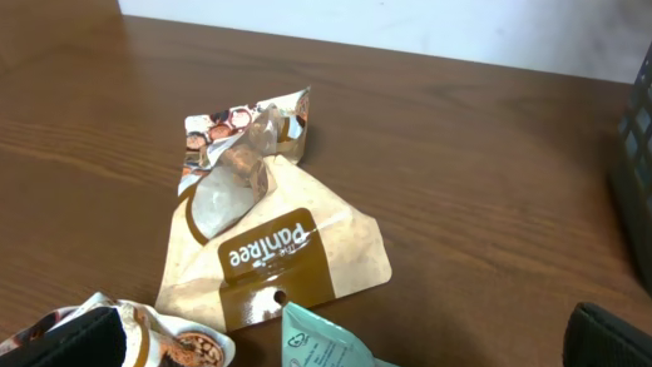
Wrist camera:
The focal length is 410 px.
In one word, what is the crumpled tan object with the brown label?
Packet
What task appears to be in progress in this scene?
A gripper appears to be approaching items on a table to pick them up.
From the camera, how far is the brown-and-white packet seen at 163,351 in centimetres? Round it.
19 cm.
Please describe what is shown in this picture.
A crumpled tan packet with a brown label lies on a dark wooden table, with another printed packet and a teal item partly visible near the bottom edge and black gripper tips in the lower corners.
